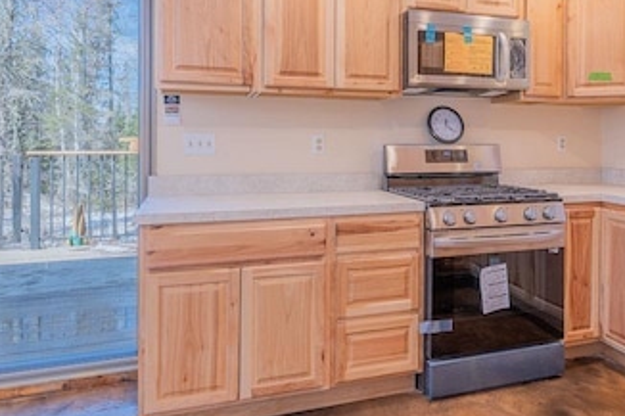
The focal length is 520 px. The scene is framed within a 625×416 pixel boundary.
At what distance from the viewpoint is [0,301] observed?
2914mm

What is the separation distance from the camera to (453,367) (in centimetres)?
252

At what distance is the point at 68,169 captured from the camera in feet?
9.31

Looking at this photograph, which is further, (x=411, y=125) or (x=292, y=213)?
(x=411, y=125)

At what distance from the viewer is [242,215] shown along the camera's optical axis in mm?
2255

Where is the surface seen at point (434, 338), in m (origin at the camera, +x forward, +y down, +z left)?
(2.51, 0.60, -0.59)

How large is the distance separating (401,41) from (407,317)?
54.6 inches

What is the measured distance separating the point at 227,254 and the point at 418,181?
1.27m

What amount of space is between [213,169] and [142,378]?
1.05 metres

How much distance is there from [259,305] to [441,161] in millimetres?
1391

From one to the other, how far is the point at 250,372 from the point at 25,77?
1.82 metres

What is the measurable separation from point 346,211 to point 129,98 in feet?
4.39

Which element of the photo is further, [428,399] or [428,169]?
[428,169]

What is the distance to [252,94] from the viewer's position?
8.86ft

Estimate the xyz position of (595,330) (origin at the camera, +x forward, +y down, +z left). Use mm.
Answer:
(2783, 655, -1539)

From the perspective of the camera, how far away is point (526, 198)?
253 centimetres

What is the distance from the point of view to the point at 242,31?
246 cm

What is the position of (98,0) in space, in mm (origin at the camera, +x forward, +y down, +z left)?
(2733, -1091, 1102)

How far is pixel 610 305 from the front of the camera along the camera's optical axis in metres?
2.72

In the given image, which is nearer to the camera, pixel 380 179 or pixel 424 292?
pixel 424 292

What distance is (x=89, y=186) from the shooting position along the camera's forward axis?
288cm
